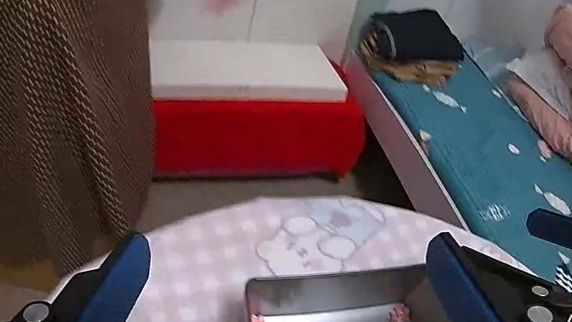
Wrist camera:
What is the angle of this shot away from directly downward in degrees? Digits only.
48
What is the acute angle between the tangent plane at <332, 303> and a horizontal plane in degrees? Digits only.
89
